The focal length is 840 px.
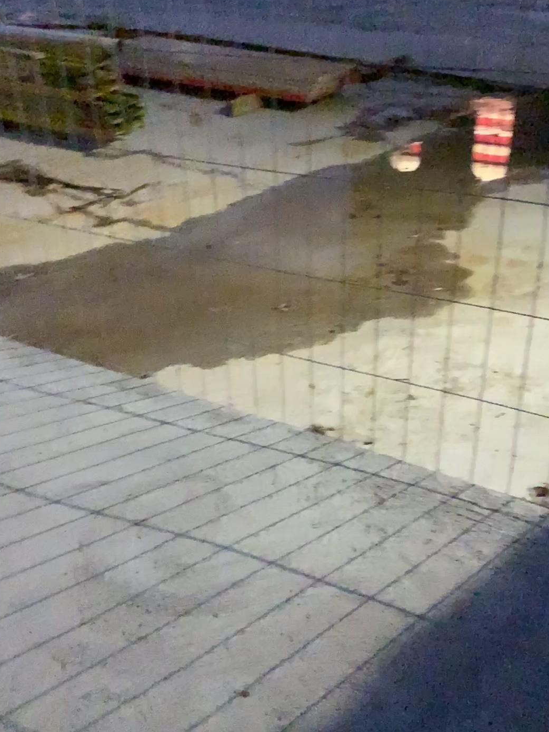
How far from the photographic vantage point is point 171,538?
2185 millimetres

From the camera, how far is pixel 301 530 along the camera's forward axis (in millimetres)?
2181

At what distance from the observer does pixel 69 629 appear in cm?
192

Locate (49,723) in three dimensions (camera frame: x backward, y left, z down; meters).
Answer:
(-1.70, 0.46, 0.73)

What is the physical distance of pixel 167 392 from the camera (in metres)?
2.92

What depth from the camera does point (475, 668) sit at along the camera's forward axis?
1.76 m

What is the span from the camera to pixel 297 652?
71.9 inches

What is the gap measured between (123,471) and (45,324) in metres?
1.56

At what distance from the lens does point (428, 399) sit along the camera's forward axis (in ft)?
10.5

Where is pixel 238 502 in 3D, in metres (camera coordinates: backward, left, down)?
(-2.30, 0.10, 0.38)

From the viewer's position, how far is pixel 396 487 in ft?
7.59

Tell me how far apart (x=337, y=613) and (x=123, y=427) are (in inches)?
40.8

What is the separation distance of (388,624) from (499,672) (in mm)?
258

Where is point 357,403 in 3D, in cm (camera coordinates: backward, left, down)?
(-319, -31, 14)

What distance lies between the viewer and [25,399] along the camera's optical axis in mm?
2870
